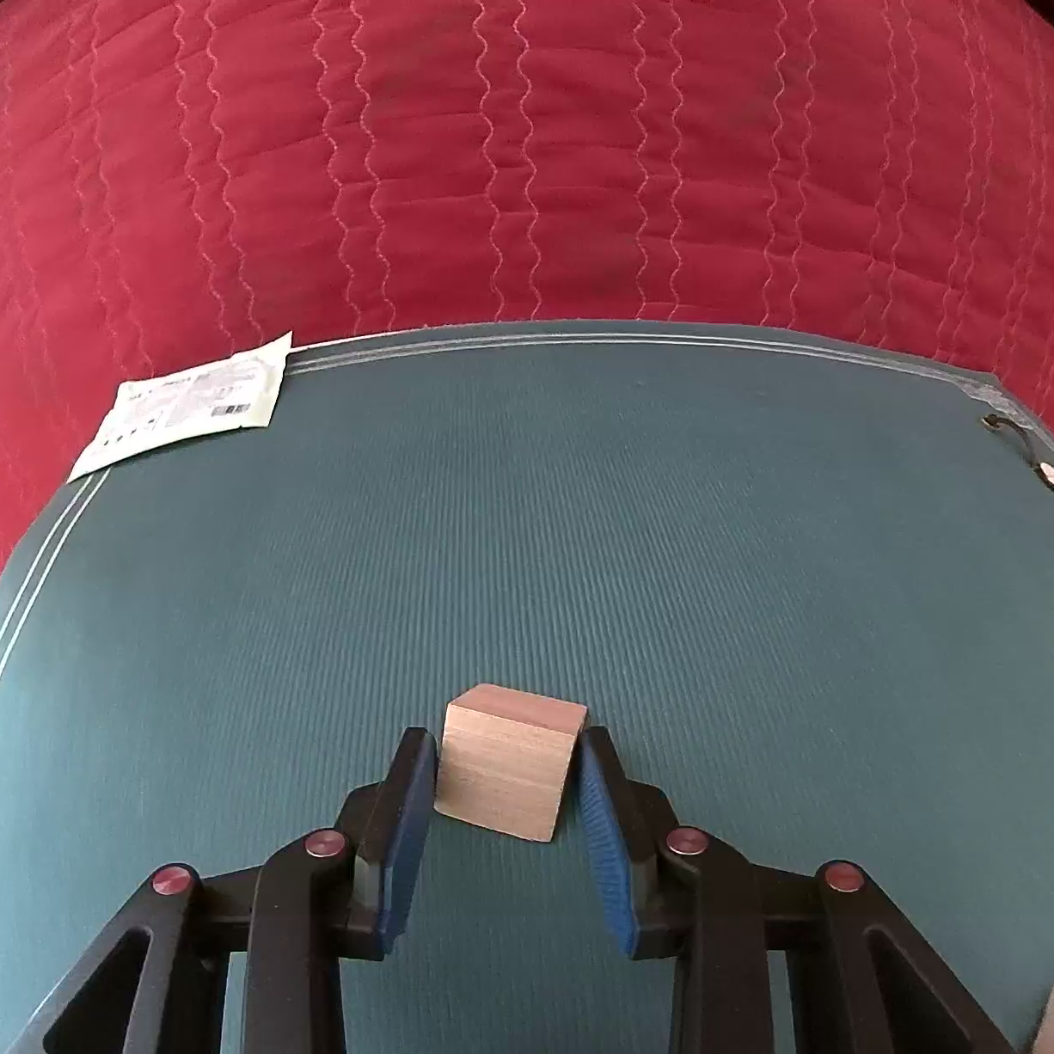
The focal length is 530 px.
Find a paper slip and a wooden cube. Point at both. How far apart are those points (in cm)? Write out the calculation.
Paper slip: at (233, 394), depth ≈ 26.3 cm
Wooden cube: at (505, 743), depth ≈ 11.8 cm
Gap in the image plane ≈ 22.4 cm
Depth gap = 26.3 − 11.8 = 14.5 cm
Straight-line distance = √(gap in the image plane² + depth gap²) = √(22.4² + 14.5²) = 26.7 cm
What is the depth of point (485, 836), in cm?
11.9
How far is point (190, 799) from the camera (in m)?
0.12
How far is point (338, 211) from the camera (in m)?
0.26
